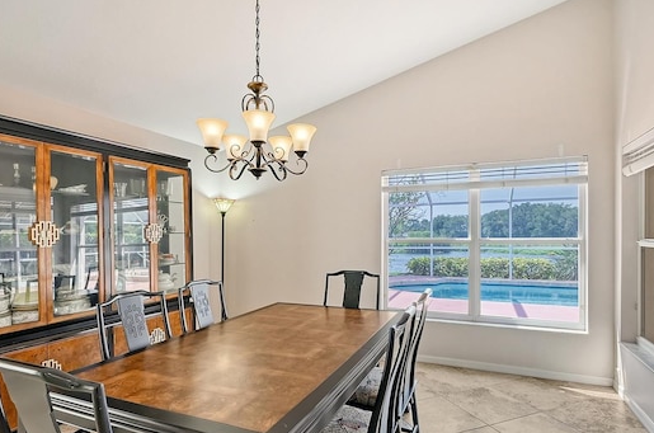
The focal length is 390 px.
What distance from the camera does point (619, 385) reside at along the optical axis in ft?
10.8

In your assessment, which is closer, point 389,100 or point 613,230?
point 613,230

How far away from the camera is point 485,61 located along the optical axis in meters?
3.92

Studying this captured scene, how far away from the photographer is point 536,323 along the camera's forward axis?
3752 millimetres

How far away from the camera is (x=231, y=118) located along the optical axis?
164 inches

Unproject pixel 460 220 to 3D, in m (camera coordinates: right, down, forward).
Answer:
(1.40, 0.04, 4.12)

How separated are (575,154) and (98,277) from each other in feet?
13.9

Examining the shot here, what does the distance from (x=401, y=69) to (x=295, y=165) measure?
5.22ft

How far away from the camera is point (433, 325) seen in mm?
4060

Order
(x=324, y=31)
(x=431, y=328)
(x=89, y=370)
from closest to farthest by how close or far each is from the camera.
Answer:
(x=89, y=370), (x=324, y=31), (x=431, y=328)

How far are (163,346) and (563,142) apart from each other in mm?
3681

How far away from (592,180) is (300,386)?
3366 mm

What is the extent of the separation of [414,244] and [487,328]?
1.10 m

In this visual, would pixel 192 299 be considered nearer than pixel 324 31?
Yes

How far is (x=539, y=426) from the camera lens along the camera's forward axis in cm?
275

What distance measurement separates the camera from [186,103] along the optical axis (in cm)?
364

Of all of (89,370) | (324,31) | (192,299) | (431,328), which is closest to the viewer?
(89,370)

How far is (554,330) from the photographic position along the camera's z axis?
3.63m

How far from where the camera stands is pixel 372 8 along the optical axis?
3026 mm

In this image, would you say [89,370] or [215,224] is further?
[215,224]

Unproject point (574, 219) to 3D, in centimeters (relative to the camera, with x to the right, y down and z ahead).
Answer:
(231, 3, 369)

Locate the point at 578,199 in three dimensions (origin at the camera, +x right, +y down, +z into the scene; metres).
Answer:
(2.33, -0.15, 3.68)

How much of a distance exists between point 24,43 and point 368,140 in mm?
3069
